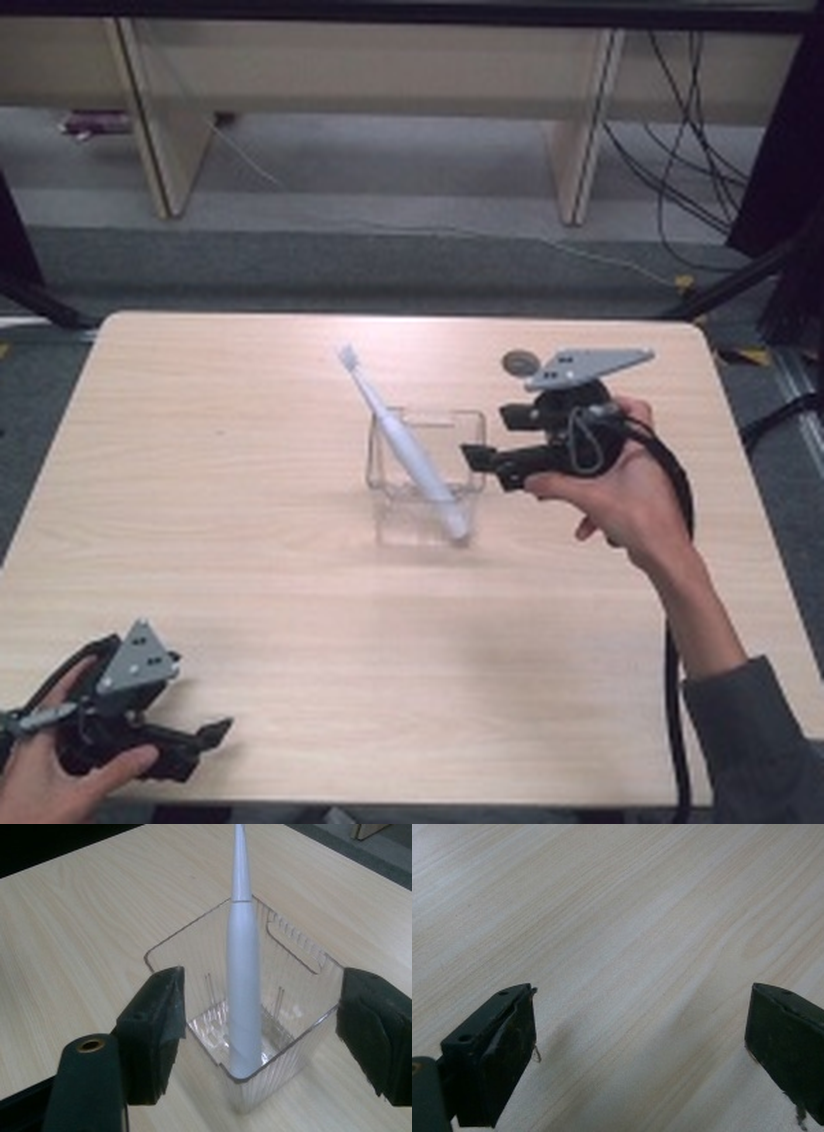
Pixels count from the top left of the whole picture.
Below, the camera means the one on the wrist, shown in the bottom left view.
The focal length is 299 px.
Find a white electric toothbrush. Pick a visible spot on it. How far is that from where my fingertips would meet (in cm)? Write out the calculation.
Where the fingertips would meet: pixel (258, 985), depth ≈ 11.2 cm
White electric toothbrush: pixel (242, 973), depth ≈ 20.7 cm
Ahead = object depth - fingertip depth = 20.7 - 11.2 = 9.5 cm
Right of the fingertips ≈ -0.3 cm
Down from the fingertips ≈ -0.2 cm
Total distance = sqrt(ahead^2 + right^2 + down^2) = sqrt(9.5^2 + (-0.3)^2 + (-0.2)^2) = 9.5 cm
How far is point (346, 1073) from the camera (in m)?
0.251
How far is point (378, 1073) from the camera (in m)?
0.076
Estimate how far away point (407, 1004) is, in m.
0.073
